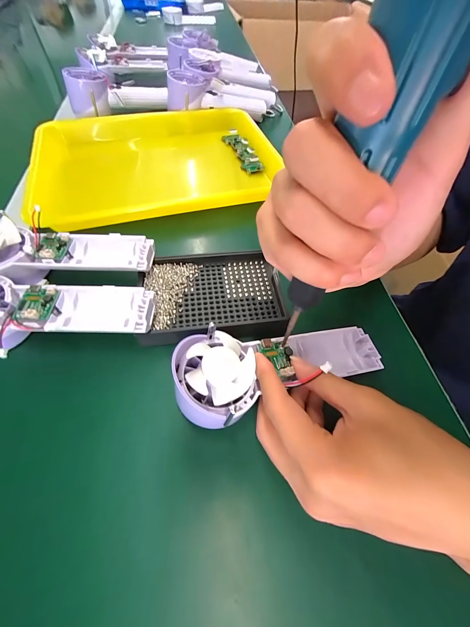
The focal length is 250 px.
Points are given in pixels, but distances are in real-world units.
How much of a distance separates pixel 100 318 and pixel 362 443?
0.21m

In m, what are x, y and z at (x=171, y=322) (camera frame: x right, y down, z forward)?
(-0.057, 0.008, 0.229)

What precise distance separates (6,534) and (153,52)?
3.081ft

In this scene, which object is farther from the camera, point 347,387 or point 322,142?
point 347,387

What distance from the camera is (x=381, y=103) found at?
0.08 m

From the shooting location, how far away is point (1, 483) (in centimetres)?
39.6

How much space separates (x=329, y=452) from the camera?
0.410 feet

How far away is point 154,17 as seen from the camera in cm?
80.7

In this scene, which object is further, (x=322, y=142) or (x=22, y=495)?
(x=22, y=495)

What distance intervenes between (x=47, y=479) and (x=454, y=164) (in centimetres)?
61.1

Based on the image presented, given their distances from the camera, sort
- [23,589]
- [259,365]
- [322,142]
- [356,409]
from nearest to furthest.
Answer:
[322,142] < [356,409] < [259,365] < [23,589]

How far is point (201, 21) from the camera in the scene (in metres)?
0.84

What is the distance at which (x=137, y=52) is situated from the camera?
0.56 meters

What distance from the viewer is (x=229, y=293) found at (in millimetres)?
251

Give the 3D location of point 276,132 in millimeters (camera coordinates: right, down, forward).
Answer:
(83, -367, 510)

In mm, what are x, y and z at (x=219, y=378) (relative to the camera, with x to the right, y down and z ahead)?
(-11, 43, 169)

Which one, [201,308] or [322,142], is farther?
[201,308]

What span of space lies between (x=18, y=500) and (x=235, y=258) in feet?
1.61

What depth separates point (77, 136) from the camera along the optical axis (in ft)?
1.29

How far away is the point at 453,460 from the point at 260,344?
12.8cm

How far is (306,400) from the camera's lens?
0.20 m

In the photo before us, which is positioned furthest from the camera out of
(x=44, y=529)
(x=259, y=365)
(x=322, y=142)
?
(x=44, y=529)

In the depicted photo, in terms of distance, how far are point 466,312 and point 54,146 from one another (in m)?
0.56
